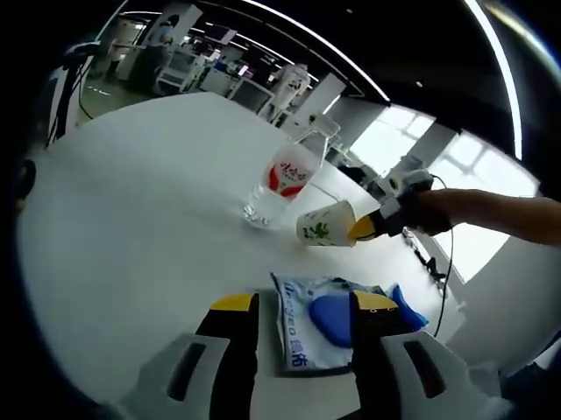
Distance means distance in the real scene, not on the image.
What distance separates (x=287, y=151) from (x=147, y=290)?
205 millimetres

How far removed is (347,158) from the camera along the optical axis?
11.141 feet

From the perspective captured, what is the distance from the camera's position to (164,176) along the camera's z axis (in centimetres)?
20.2

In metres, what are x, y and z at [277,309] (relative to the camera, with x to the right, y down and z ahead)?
(-0.023, 0.100, 0.180)

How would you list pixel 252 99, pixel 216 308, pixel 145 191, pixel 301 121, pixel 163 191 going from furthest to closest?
pixel 301 121, pixel 252 99, pixel 163 191, pixel 145 191, pixel 216 308

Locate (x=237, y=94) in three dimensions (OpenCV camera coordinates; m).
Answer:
(-0.732, -1.438, 1.758)

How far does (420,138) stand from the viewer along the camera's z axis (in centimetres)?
267.3

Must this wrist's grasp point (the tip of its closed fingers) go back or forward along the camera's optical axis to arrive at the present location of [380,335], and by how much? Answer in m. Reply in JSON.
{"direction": "back", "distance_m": 0.060}

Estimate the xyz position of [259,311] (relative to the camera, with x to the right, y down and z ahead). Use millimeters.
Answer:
(-39, 95, 166)

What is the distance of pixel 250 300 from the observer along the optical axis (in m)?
0.09

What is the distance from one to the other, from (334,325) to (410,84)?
4216 millimetres

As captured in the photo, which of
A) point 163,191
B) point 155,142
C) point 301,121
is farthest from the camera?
point 301,121

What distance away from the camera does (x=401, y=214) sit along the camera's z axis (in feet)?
0.82

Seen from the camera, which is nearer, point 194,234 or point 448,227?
point 194,234

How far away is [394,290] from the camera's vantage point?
32.8cm

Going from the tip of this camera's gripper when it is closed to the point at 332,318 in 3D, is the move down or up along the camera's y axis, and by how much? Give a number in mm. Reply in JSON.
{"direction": "down", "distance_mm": 68}

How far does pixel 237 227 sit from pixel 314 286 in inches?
4.91

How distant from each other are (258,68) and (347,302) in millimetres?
3479

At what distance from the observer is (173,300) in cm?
11.6

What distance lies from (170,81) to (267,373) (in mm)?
2810

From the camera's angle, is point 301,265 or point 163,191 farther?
point 301,265

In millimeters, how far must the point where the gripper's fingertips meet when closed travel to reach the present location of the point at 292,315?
62

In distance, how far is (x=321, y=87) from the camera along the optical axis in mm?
4458

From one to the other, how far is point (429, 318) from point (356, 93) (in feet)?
20.07

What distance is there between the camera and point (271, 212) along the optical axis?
0.25 m

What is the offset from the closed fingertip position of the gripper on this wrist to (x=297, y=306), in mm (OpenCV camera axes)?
(1, 45, 54)

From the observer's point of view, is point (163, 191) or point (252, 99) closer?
point (163, 191)
